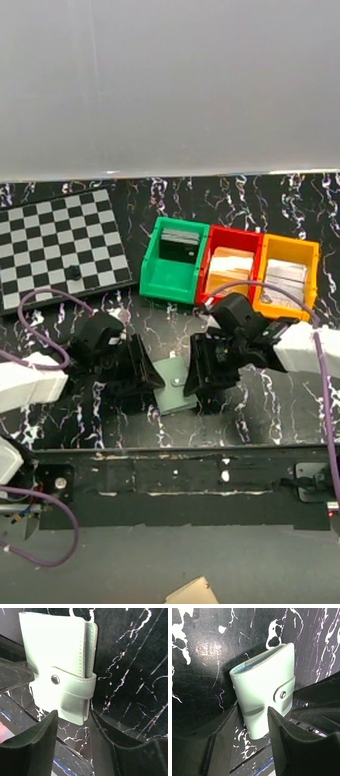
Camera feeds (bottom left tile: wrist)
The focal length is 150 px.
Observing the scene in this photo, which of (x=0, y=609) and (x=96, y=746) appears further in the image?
(x=0, y=609)

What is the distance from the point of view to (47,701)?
172 mm

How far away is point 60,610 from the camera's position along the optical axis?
126 millimetres

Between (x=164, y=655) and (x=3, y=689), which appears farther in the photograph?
(x=3, y=689)

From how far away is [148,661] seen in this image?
4.23 inches

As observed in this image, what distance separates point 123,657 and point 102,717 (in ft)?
0.227

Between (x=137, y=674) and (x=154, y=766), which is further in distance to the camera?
(x=137, y=674)

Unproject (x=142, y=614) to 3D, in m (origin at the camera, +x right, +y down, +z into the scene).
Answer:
(0.037, -0.048, 0.096)

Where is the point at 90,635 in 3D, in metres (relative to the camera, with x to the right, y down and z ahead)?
(0.005, -0.042, 0.112)

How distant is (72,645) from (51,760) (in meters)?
0.088

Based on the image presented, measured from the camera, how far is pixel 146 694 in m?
0.120

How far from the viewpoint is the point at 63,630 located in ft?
0.366

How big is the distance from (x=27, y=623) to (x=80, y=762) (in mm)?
213

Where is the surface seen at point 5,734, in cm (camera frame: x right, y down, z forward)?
(-21.8, 11.7, 40.0)

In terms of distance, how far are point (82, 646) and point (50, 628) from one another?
30mm

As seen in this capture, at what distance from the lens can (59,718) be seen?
0.206 m

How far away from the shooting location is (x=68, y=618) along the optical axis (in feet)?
0.349

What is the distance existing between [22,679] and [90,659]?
0.223ft

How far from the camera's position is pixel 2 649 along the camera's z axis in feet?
0.499

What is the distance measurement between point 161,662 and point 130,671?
0.074 ft

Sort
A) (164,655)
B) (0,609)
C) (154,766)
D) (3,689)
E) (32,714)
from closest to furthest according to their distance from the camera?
(154,766) → (164,655) → (3,689) → (0,609) → (32,714)

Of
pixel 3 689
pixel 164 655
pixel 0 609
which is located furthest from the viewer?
pixel 0 609

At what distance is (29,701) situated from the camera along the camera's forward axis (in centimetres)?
23.1
